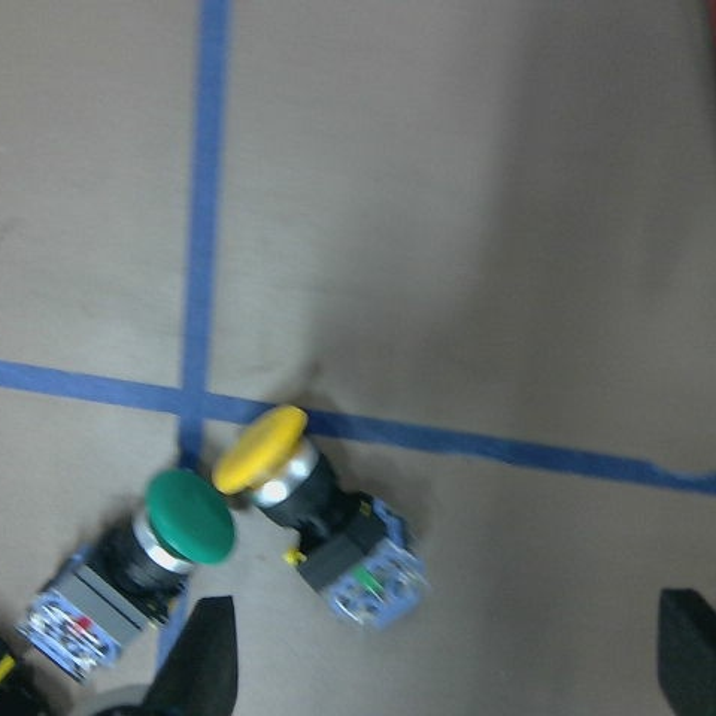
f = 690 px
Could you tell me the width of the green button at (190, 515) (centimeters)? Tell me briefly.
The real width of the green button at (190, 515) is roughly 2.4 cm.

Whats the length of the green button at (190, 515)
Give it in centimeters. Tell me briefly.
The maximum extent of the green button at (190, 515) is roughly 3.6 cm.

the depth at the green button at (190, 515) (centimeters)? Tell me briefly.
The depth of the green button at (190, 515) is 23.5 cm.

